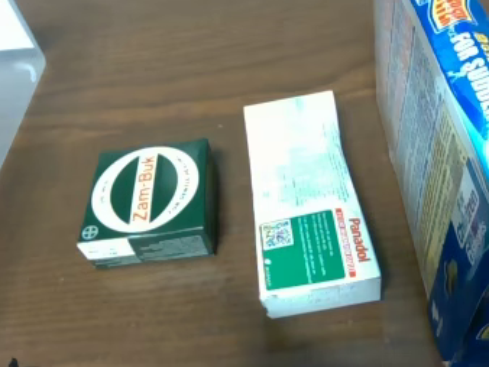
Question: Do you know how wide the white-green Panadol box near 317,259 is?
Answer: 4.7 cm

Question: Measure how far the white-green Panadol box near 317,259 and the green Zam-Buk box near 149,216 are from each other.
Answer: 8.5 cm

